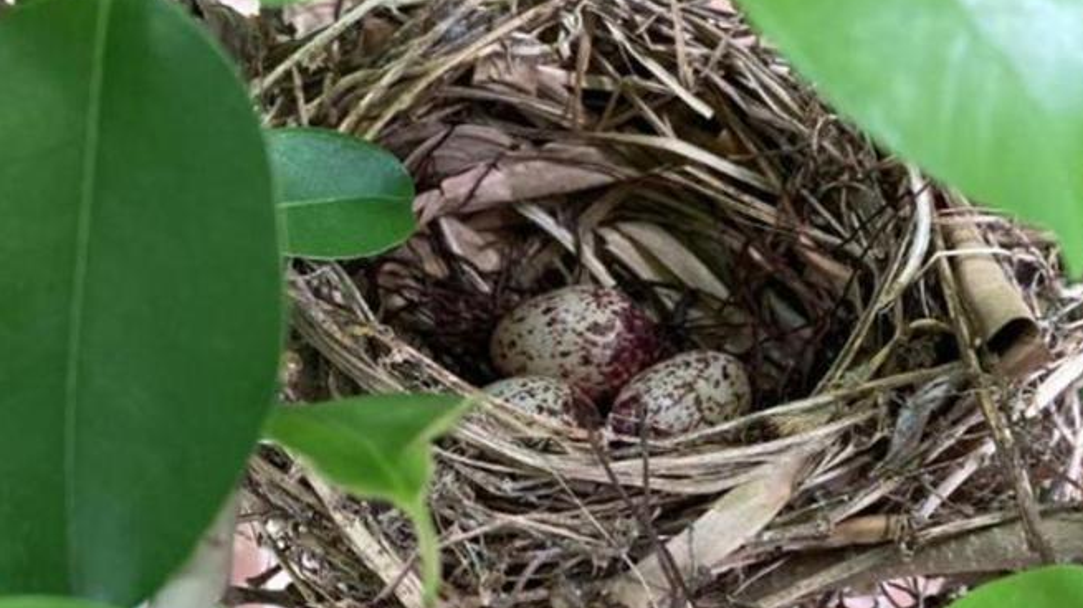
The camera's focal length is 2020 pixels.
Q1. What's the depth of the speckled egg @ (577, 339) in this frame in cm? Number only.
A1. 31

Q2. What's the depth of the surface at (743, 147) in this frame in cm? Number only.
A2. 31

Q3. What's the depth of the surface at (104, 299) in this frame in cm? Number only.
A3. 14

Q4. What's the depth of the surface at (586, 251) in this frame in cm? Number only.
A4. 33

